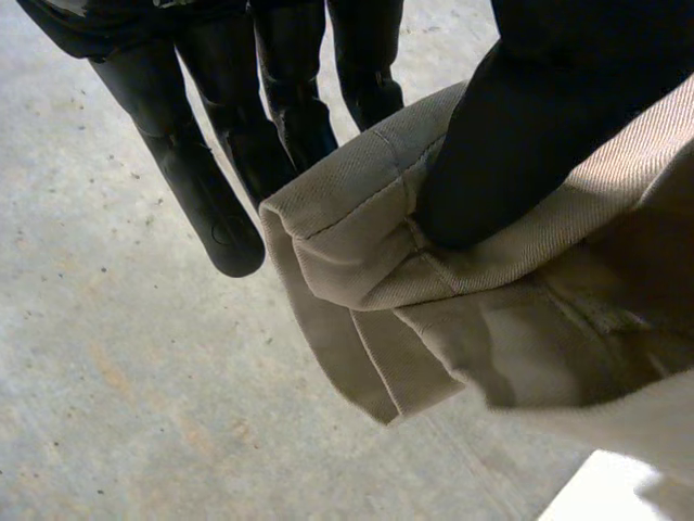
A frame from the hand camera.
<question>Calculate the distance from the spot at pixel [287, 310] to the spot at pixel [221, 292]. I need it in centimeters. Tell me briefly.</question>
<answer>Best guess: 11.2 centimetres.</answer>
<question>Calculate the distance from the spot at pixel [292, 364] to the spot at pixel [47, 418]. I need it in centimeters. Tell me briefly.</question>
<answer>Best guess: 35.8 centimetres.</answer>
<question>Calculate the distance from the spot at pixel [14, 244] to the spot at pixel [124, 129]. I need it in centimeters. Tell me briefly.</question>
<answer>Best guess: 25.9 centimetres.</answer>
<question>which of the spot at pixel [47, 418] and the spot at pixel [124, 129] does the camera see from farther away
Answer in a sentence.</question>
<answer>The spot at pixel [124, 129] is further.</answer>
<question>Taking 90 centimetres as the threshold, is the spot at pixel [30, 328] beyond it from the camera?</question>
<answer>No</answer>
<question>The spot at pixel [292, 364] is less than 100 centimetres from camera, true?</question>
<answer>Yes</answer>
